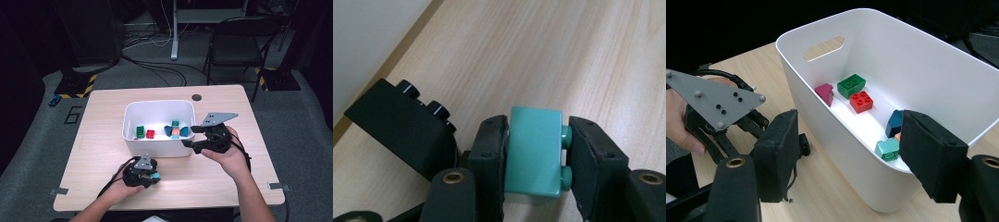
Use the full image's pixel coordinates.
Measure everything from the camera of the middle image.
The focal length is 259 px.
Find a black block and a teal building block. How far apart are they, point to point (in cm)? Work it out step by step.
Black block: pixel (403, 126), depth ~ 9.2 cm
Teal building block: pixel (534, 150), depth ~ 8.2 cm
Difference in the image plane ~ 4.7 cm
Depth difference = 9.2 - 8.2 = 1.0 cm
Straight-line distance = sqrt(difference in the image plane**2 + depth difference**2) = sqrt(4.7**2 + 1.0**2) = 4.8 cm
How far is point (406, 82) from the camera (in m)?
0.102
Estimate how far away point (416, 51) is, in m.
0.141
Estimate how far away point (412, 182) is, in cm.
11.5
